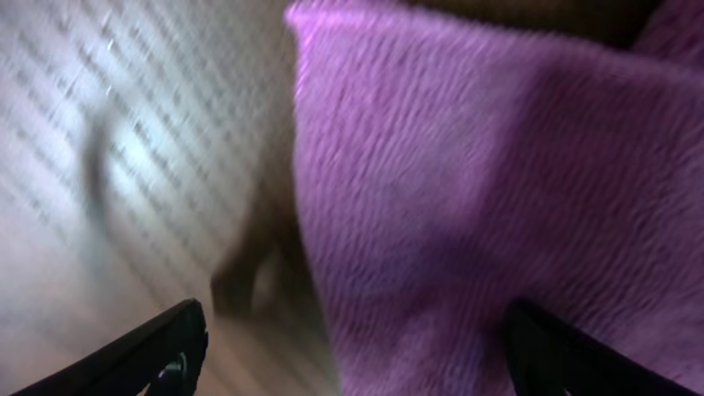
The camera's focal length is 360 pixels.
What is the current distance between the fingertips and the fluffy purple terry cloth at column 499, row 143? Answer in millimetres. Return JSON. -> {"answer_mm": 60}
